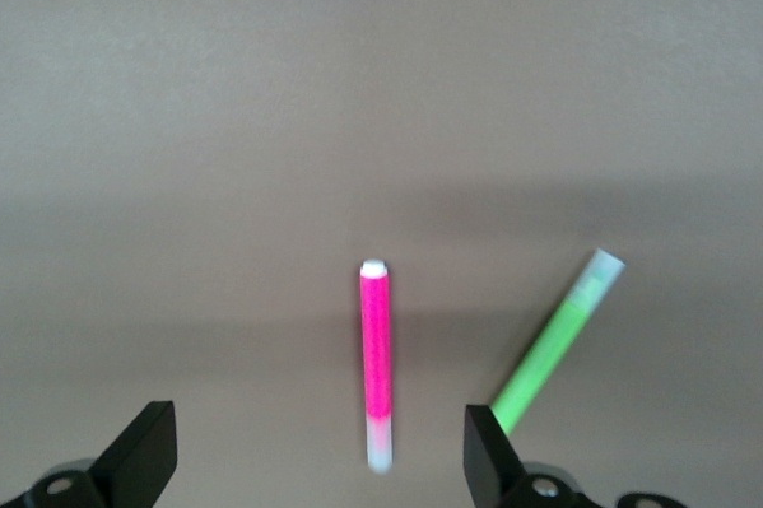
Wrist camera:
To shift the view from the green pen at x=603, y=268 toward the magenta-pink pen at x=373, y=270, should the camera pan right or left?
(a) right
(b) left
b

Suppose the magenta-pink pen at x=373, y=270 and the green pen at x=603, y=268 swapped positions. From the camera's view, which side of the green pen at x=603, y=268 would the magenta-pink pen at x=373, y=270 sit on, left or right?
(a) right
(b) left
a

